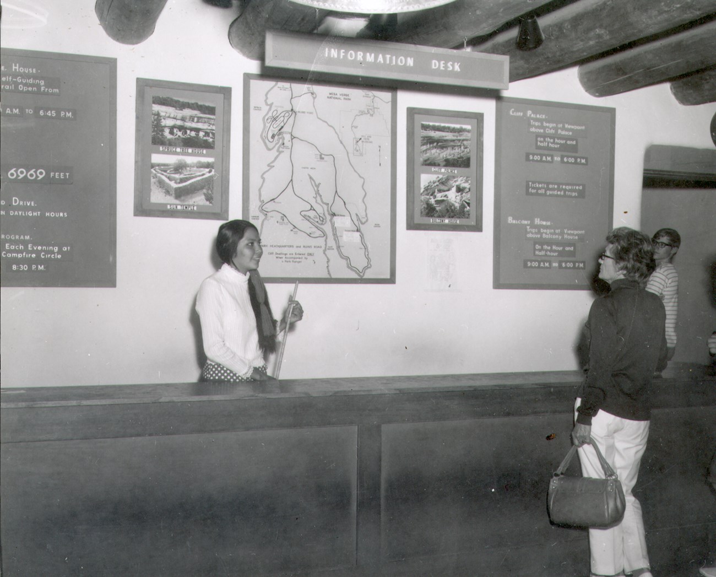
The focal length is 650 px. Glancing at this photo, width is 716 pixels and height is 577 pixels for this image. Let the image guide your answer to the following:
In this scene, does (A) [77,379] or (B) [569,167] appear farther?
(B) [569,167]

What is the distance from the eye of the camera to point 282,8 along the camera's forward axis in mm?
3178

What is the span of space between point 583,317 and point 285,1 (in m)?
3.08

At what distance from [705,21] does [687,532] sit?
2.78 m

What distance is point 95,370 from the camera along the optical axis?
3.73 meters

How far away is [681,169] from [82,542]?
4.73m

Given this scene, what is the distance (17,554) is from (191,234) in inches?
77.8

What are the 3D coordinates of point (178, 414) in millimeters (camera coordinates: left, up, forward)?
(721, -505, 2633)

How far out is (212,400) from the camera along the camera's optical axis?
2676 mm

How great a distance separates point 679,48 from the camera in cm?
391

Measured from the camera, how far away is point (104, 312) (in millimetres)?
3742

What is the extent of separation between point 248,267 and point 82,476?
3.95 feet

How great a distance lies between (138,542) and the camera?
8.42 ft

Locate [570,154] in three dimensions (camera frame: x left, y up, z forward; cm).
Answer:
(-154, 97, 473)

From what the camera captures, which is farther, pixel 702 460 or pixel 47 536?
pixel 702 460

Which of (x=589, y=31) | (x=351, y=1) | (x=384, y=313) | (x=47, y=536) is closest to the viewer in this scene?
(x=351, y=1)

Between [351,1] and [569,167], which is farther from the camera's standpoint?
[569,167]

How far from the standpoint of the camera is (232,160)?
3953 millimetres

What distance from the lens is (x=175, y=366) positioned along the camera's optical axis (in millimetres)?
3887

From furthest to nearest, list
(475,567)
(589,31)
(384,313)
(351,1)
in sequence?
(384,313)
(589,31)
(475,567)
(351,1)

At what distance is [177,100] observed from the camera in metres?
3.82

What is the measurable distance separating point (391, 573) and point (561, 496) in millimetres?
822

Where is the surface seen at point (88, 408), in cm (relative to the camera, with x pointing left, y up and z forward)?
(104, -46, 253)
